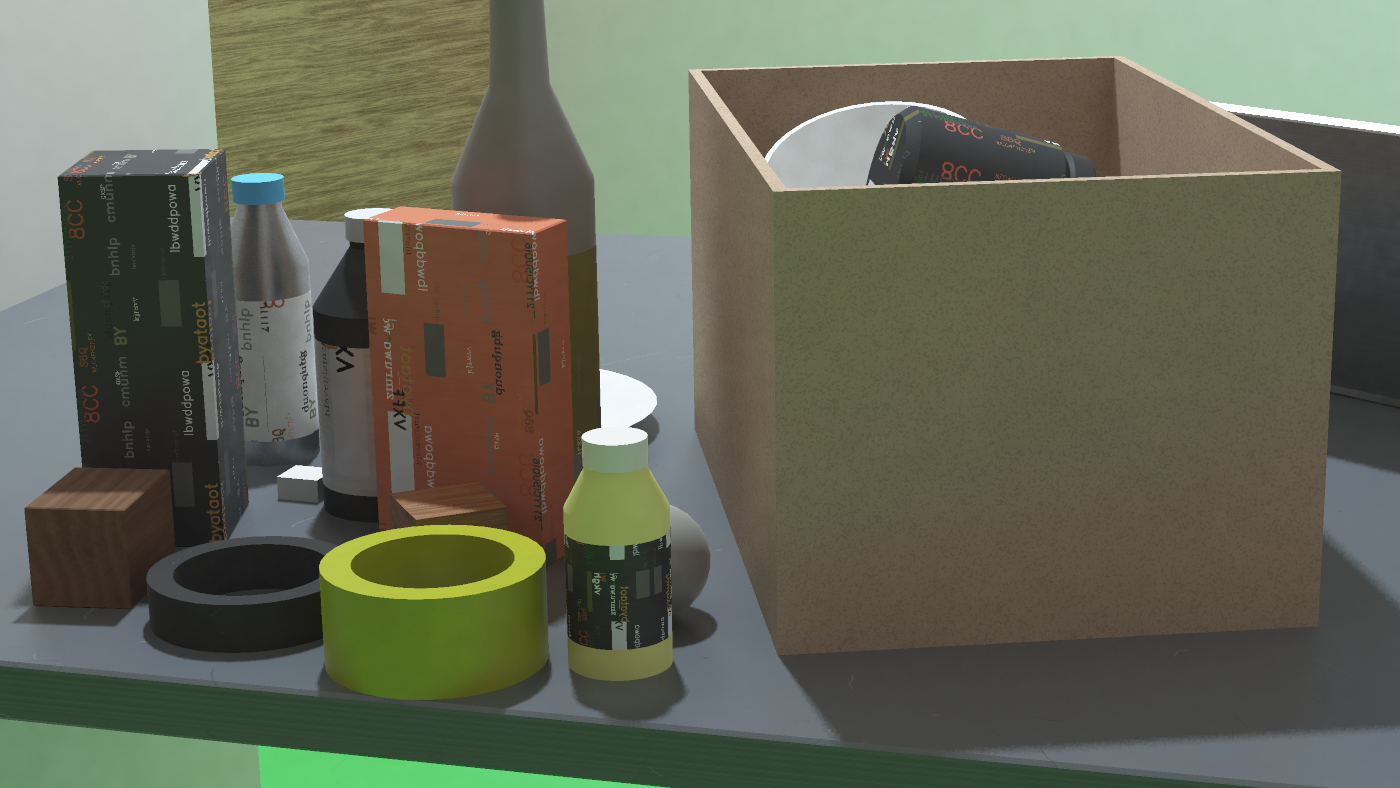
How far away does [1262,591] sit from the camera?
47.73 inches

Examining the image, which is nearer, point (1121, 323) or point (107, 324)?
point (1121, 323)

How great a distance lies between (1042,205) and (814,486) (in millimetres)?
165

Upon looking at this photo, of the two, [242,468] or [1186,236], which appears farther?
[242,468]

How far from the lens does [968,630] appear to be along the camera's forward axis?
1.202 metres

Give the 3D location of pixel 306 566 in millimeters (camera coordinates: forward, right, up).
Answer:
(1285, -198, -87)

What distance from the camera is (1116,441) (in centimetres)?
118.5

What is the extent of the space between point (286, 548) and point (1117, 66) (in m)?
0.575

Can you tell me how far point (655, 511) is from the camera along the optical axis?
3.794 ft

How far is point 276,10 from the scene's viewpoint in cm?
515.6

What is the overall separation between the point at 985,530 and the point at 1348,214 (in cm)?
41.7

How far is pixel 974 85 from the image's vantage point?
151.4 cm

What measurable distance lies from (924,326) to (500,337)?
241 mm

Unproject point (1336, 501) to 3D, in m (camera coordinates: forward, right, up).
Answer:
(1.404, 0.349, -0.059)

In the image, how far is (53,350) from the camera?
1.774 m

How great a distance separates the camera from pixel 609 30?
543.2cm

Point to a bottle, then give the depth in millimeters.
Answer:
(273, 326), 1479 millimeters

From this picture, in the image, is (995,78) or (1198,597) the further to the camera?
(995,78)
